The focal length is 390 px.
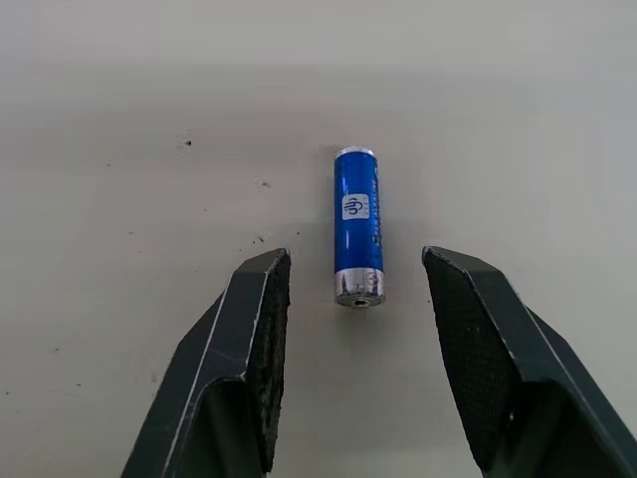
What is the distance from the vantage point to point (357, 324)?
108 millimetres

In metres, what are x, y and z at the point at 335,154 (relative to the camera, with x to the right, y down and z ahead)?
(0.006, -0.027, 0.127)

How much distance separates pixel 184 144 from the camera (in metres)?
0.131

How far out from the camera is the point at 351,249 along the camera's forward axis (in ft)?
0.360

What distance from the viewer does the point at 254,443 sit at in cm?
6.4

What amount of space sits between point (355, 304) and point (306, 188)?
4.2 cm

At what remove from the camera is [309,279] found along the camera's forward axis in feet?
0.377

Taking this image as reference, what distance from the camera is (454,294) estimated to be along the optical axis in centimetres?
7.9

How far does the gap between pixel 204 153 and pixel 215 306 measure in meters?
0.077

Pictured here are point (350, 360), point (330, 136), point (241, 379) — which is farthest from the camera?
point (330, 136)

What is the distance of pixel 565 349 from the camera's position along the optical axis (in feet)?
0.197

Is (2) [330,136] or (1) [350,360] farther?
(2) [330,136]

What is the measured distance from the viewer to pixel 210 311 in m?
0.067

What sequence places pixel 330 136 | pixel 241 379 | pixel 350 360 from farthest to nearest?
pixel 330 136
pixel 350 360
pixel 241 379

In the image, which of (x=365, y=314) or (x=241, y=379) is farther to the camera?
(x=365, y=314)

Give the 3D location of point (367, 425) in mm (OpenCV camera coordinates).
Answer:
(11, 39, 79)

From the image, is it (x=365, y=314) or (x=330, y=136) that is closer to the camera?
(x=365, y=314)

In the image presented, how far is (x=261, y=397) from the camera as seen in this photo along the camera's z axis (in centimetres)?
6.4

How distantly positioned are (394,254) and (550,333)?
0.061 meters

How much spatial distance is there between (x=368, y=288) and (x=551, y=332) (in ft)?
0.158

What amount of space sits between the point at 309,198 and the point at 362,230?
0.024 meters

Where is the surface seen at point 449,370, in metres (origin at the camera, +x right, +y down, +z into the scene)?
(0.028, 0.028, 0.080)
